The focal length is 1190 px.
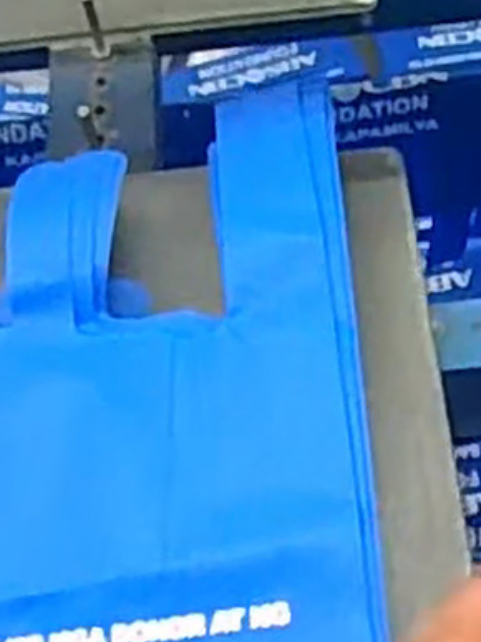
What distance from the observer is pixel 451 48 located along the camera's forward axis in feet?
5.925

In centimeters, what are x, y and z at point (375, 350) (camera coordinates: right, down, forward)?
(8.2, 1.8, 72.0)

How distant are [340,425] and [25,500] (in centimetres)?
16.8

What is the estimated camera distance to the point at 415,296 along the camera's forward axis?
72.8 centimetres

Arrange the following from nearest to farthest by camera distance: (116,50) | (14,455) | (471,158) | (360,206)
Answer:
(14,455), (360,206), (116,50), (471,158)

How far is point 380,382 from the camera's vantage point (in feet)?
2.329

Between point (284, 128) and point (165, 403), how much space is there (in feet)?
0.605

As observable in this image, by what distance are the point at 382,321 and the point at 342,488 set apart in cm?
15.4

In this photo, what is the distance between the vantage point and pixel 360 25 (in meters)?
0.958

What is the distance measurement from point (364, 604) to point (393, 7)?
53.0 centimetres

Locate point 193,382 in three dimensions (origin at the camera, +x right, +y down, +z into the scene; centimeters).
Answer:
(-2.5, 3.2, 65.6)

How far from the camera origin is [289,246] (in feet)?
2.214

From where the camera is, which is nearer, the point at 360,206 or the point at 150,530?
the point at 150,530

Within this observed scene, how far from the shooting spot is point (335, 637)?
0.576 m

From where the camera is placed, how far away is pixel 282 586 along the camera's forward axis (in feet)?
1.951

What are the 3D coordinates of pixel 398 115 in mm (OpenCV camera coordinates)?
(160, -208, 1184)

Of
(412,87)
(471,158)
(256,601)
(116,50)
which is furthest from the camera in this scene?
(471,158)

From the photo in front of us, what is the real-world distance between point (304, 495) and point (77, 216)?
0.718ft

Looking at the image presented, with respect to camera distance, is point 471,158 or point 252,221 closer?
point 252,221

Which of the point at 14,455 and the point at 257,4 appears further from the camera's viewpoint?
the point at 257,4

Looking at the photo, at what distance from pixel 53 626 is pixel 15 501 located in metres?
0.067

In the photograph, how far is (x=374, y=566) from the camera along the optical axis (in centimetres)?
59.0

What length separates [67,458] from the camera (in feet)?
2.126
